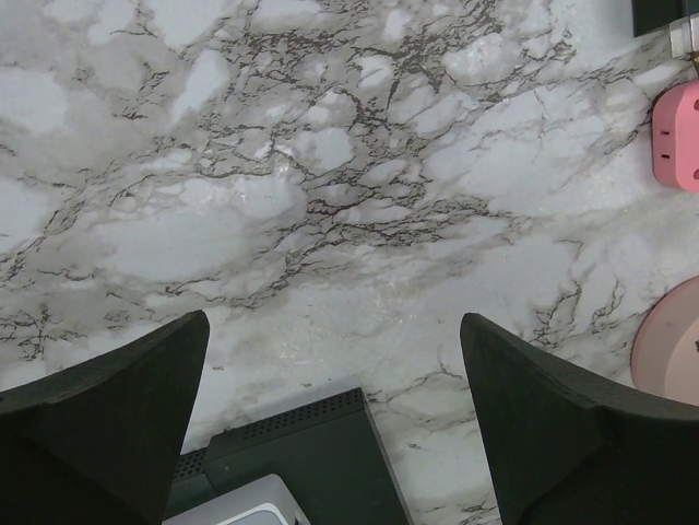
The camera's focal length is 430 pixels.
Estimate the offset from the camera to the round pink socket in millimetres, expressed along x right, y up, z forward.
[181, -46, 244]
the fingertips are the origin. camera axes are x right, y up, z forward. where is the bright pink adapter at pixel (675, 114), in millimetres?
[170, 96, 65]
